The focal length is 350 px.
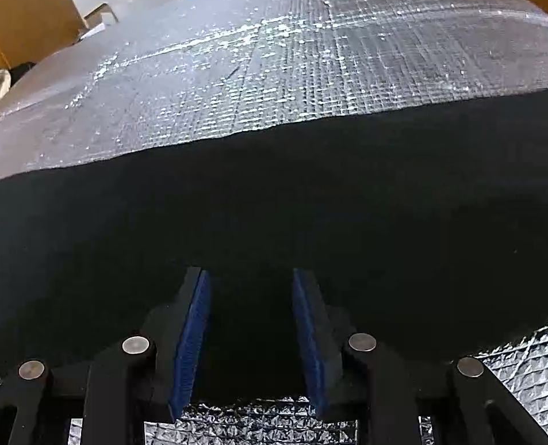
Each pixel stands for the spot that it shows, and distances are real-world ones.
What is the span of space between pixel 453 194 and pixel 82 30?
5.667ft

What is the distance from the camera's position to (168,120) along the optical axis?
0.241 meters

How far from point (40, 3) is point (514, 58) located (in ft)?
5.252

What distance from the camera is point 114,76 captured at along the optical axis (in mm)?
349

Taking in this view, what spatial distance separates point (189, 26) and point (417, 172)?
37.1 cm

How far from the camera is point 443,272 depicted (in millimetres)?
118

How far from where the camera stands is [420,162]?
0.155 meters

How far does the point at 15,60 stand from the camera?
3.067 ft

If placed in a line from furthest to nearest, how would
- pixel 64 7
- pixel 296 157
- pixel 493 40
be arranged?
pixel 64 7 > pixel 493 40 > pixel 296 157

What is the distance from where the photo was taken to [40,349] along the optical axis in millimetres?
134

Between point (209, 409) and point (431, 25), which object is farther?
point (431, 25)

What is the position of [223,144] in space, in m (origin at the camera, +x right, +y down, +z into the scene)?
(-0.029, -0.045, 0.202)

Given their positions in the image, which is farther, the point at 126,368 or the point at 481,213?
the point at 481,213

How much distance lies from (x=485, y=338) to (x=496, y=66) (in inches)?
7.27

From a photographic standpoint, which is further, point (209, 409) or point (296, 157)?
point (296, 157)

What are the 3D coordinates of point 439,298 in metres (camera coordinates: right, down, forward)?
(0.058, 0.027, 0.113)

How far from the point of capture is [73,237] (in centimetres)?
17.9

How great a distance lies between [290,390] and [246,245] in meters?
0.063

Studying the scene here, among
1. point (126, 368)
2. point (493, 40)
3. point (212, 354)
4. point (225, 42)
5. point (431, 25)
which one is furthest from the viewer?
point (225, 42)

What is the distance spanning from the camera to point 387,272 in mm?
126

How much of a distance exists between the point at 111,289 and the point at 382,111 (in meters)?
0.168

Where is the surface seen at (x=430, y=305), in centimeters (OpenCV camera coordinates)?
(5.4, 3.0, 11.2)

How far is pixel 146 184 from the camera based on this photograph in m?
0.192
